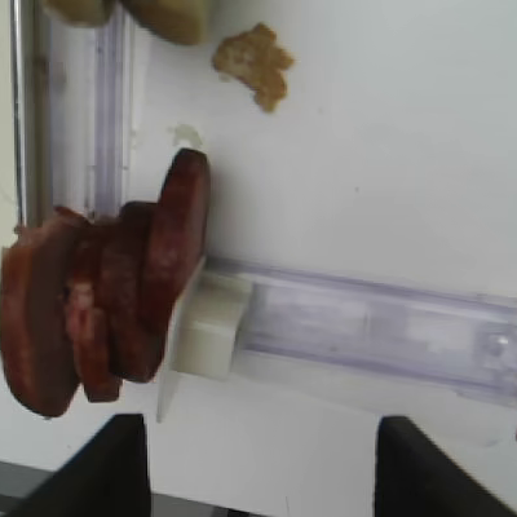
**What is the current distance between the fingertips and the crumb at (x=250, y=57)? (Unit: centimetres)**
13.9cm

**Say whether the meat patty at (x=36, y=354) is less than 4cm from the pincer tips. Write 1 for yes and 0 for no.**
0

